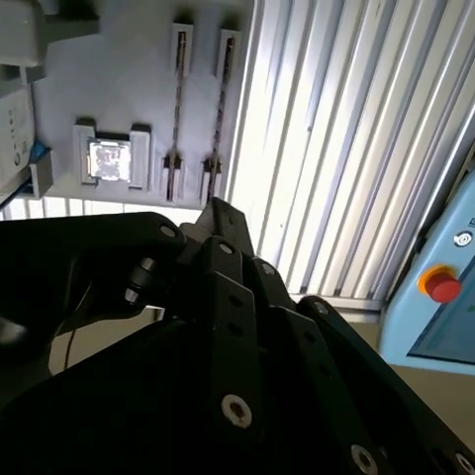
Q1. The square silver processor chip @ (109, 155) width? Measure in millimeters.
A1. Approximately 37 millimeters.

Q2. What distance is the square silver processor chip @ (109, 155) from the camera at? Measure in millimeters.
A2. Approximately 337 millimeters.

